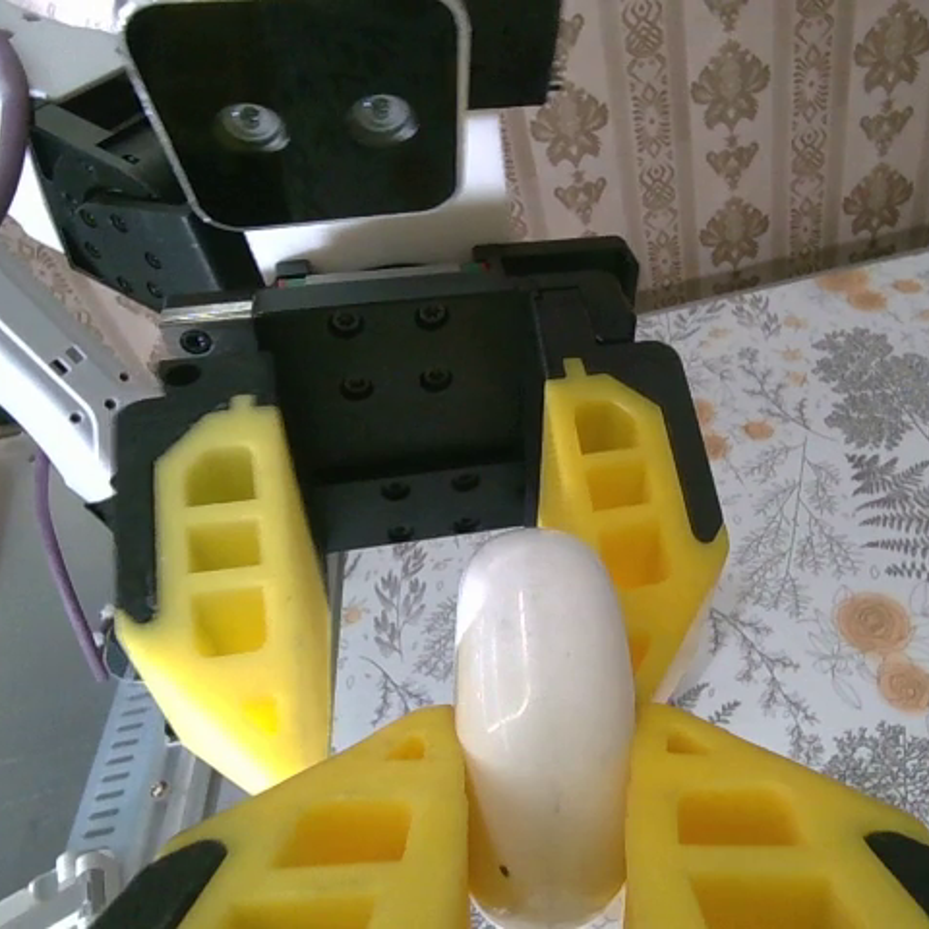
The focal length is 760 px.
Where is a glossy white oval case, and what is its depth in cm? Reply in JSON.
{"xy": [544, 717], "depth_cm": 7.6}
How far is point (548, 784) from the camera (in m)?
0.074
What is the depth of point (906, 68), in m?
0.654
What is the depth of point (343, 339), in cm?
14.3
